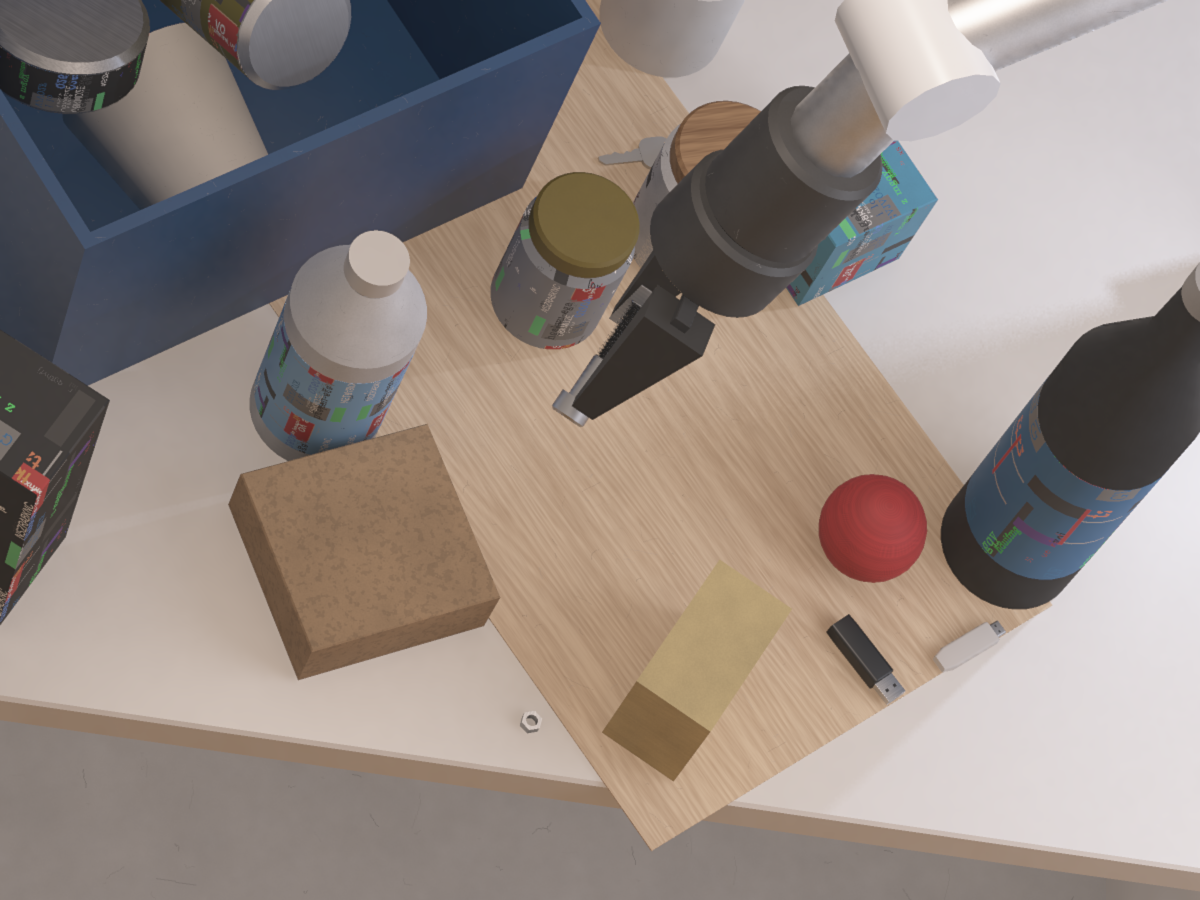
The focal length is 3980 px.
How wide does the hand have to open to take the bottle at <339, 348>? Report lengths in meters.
0.07 m
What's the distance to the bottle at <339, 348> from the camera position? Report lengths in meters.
1.94 m
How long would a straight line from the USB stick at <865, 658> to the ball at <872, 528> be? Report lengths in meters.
0.07 m
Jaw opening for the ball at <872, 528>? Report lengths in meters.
0.06 m
